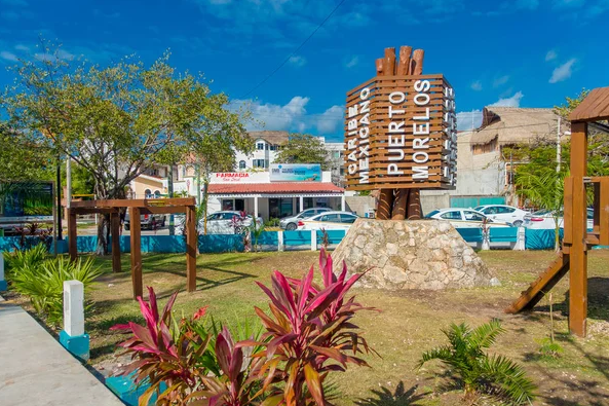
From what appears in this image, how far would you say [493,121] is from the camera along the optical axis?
134 ft

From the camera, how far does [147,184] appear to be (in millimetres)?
44922

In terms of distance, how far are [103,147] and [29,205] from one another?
11.7ft

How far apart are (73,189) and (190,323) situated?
4570cm

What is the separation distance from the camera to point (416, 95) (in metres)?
10.1

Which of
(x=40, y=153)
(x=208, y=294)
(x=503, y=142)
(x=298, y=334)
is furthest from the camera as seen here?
(x=503, y=142)

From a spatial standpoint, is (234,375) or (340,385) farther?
(340,385)

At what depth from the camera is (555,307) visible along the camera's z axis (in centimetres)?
799

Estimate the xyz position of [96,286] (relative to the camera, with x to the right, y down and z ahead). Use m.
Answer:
(-4.66, 1.86, 10.60)

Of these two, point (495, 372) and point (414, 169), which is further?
point (414, 169)

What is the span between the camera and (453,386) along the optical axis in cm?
463

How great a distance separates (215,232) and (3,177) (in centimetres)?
984

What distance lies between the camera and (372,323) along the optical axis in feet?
23.3

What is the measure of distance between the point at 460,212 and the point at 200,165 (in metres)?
13.5

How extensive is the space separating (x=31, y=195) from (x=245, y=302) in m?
10.6

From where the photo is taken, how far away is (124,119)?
13246 millimetres

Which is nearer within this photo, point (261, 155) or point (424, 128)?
point (424, 128)

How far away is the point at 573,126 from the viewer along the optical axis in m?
6.48

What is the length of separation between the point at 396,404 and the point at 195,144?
37.6 feet

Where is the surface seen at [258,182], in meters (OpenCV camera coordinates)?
(-3.54, -1.58, 36.38)

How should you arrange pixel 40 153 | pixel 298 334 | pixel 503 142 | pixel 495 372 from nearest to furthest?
pixel 298 334 < pixel 495 372 < pixel 40 153 < pixel 503 142

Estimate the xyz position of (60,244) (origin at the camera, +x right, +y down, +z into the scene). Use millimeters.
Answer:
(-8564, 1439, 16621)

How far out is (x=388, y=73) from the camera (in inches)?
408
